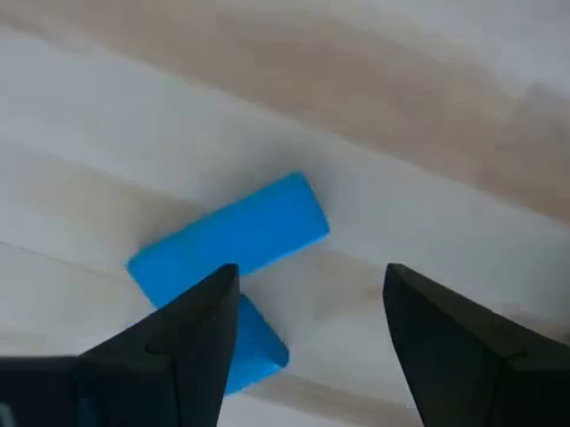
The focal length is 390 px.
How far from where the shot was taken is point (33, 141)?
0.449 feet

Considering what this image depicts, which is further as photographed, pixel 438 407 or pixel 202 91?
pixel 202 91

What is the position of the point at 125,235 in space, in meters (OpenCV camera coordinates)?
(-0.064, 0.009, 0.151)

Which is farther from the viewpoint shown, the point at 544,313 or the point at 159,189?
the point at 544,313

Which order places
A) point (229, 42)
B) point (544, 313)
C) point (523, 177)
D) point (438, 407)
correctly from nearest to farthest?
1. point (438, 407)
2. point (229, 42)
3. point (523, 177)
4. point (544, 313)

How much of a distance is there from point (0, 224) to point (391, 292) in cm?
14.8

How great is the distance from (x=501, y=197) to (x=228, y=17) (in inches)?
4.79

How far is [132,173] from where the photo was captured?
14.3 centimetres

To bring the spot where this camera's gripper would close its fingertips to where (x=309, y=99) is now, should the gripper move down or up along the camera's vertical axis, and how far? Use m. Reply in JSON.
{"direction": "up", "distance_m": 0.060}

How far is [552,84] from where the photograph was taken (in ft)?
0.452

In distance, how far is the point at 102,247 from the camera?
153mm

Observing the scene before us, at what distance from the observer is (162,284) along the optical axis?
0.143 meters

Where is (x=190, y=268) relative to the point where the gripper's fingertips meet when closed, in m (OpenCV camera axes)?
(-0.043, 0.001, 0.032)

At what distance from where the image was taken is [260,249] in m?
0.140

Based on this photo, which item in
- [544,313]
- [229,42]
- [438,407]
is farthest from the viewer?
[544,313]

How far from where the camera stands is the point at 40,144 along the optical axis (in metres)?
0.137

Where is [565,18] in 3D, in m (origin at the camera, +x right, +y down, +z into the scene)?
(0.094, -0.065, 0.130)

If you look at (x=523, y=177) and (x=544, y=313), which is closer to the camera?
(x=523, y=177)

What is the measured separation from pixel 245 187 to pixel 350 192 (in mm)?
41

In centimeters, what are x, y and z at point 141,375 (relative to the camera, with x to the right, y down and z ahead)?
(-1.9, 2.1, 4.9)

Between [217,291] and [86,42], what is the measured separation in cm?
9.9

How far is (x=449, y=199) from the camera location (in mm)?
152

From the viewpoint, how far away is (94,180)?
0.143 metres

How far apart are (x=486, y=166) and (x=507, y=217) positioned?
0.081 ft

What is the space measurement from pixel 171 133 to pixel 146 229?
0.040 metres

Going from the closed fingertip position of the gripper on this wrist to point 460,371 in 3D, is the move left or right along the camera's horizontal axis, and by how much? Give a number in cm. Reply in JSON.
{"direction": "right", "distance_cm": 2.4}

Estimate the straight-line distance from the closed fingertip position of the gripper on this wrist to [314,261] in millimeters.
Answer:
50
